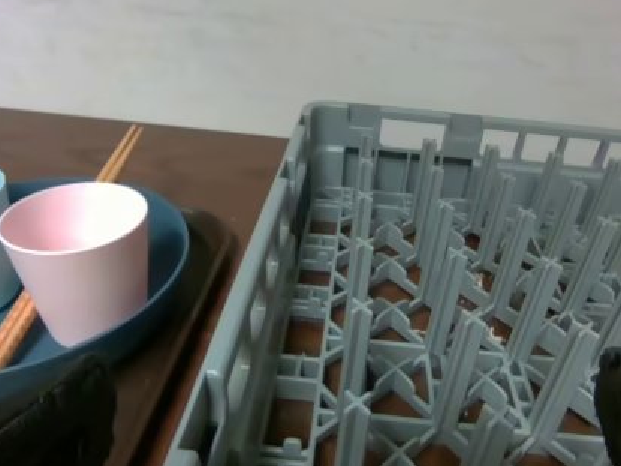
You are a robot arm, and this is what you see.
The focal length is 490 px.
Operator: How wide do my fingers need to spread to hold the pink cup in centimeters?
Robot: 7.2 cm.
